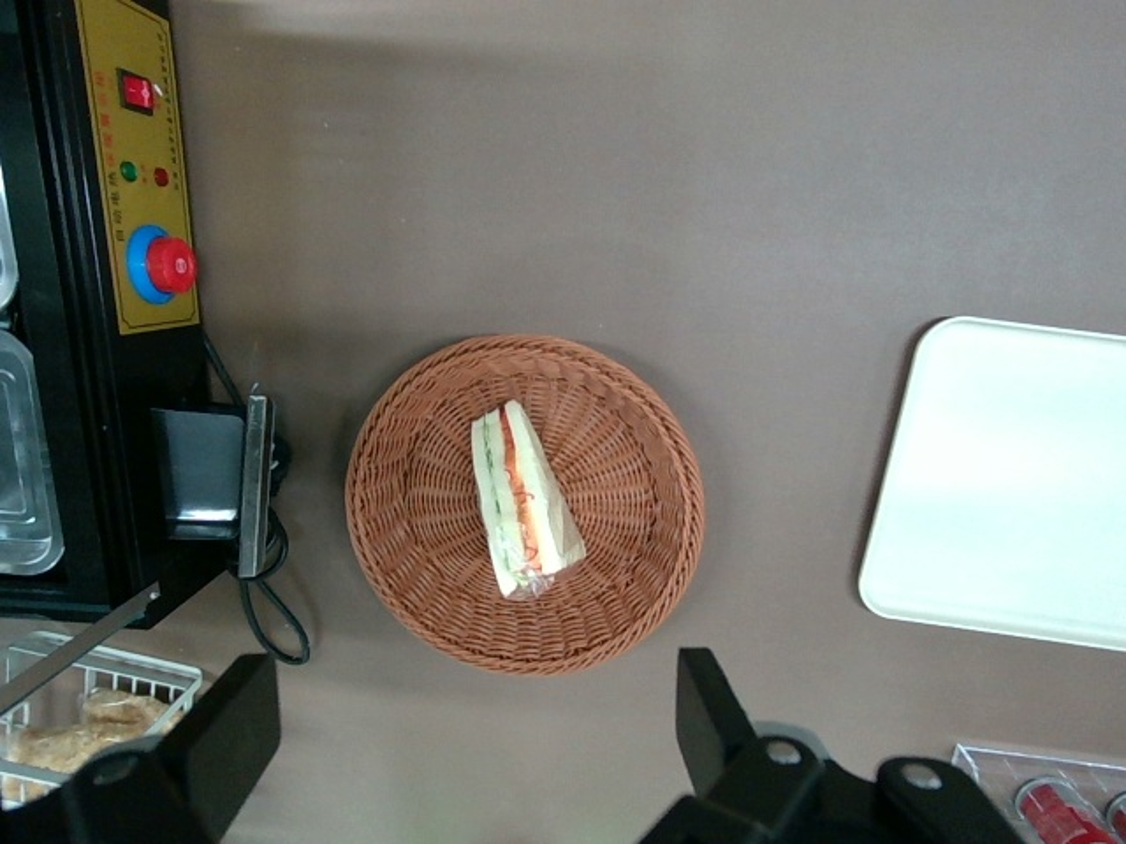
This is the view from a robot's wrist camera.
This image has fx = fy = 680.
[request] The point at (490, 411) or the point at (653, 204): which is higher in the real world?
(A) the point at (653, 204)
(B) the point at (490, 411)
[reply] B
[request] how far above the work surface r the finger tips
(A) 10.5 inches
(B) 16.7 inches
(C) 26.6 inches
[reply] B
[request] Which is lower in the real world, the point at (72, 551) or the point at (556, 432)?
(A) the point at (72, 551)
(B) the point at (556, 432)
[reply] B
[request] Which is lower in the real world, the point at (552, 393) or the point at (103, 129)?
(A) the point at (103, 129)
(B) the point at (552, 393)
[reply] B
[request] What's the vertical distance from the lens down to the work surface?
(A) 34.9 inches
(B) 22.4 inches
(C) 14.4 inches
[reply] B
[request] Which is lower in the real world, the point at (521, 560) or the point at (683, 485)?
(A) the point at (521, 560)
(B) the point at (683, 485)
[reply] B
